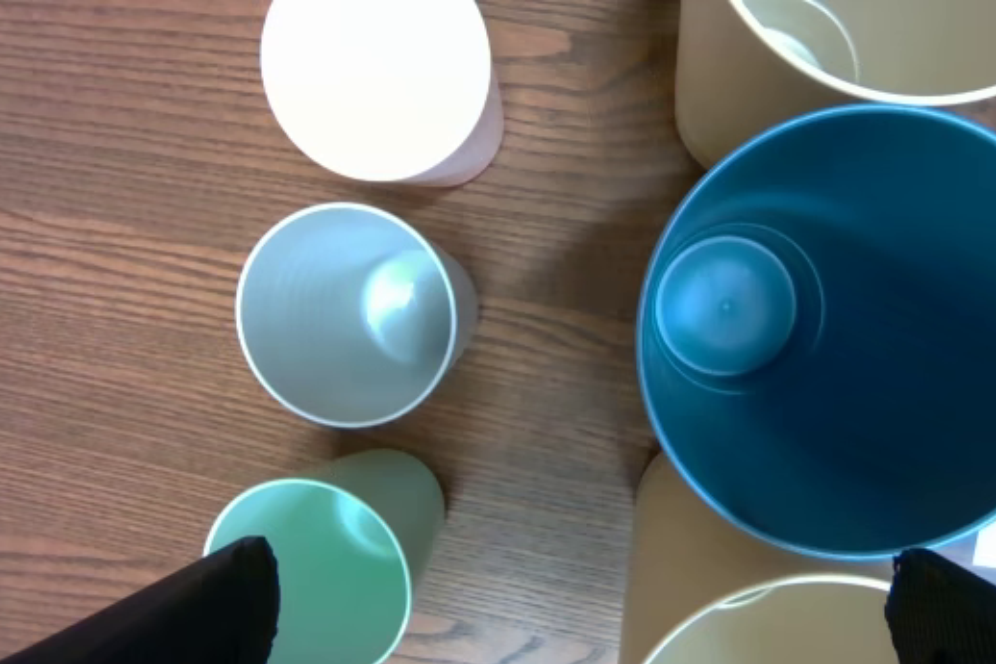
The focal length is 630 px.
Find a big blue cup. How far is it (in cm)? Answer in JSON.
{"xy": [870, 314], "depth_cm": 21.3}
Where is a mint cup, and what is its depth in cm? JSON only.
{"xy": [348, 520], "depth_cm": 30.4}
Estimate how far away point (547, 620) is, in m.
0.306
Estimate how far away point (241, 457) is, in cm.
30.7
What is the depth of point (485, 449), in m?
0.300
